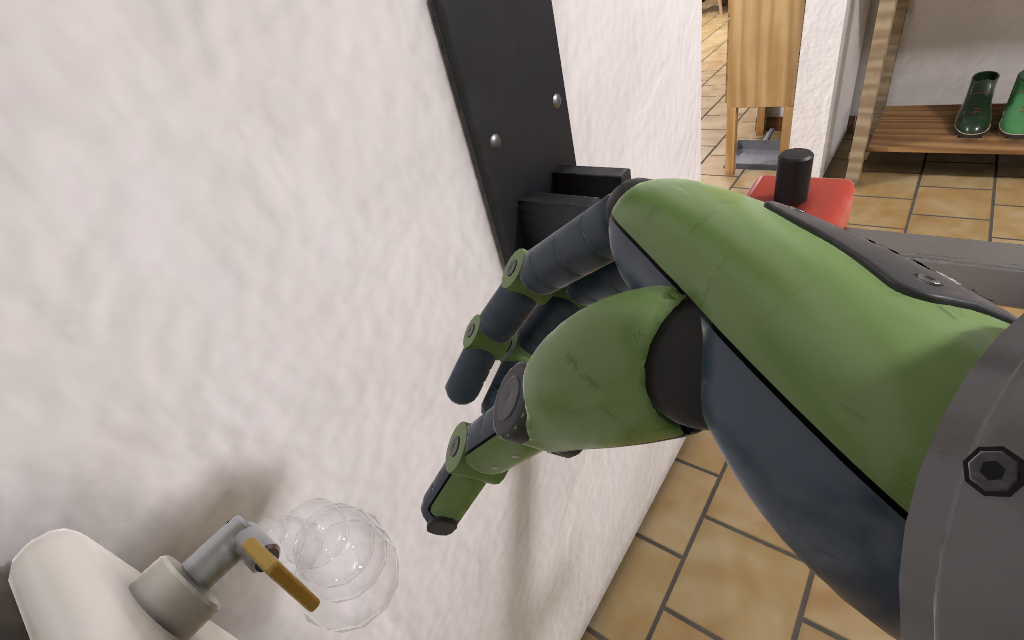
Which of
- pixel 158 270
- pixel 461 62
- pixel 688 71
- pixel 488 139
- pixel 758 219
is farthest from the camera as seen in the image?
pixel 688 71

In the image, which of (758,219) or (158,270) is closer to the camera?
(758,219)

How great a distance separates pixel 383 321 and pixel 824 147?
2.115 metres

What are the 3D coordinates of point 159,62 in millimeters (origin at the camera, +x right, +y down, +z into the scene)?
(-173, -126, 242)

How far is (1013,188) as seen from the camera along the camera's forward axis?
1695mm

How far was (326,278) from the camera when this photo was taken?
0.340 metres

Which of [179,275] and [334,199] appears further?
[334,199]

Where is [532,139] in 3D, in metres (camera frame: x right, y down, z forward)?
(0.019, -0.170, 0.465)

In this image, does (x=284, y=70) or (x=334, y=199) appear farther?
(x=334, y=199)

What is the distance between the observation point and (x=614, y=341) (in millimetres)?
85

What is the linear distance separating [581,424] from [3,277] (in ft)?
0.875

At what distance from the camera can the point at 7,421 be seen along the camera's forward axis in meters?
0.227

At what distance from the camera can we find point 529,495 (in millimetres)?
645

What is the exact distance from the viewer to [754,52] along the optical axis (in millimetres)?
1876

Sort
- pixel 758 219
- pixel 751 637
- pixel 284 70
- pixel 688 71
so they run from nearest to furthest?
pixel 758 219, pixel 284 70, pixel 688 71, pixel 751 637

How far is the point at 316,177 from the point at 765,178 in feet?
1.105

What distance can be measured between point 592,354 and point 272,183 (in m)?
0.277

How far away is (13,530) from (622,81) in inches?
25.45

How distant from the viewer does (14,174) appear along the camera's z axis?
212 mm

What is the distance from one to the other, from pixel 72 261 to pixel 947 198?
2331mm

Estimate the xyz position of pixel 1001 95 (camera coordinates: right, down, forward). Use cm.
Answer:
(192.0, -88.0, 193.8)

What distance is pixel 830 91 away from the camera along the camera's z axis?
5.833 ft

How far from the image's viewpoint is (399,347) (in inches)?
16.05
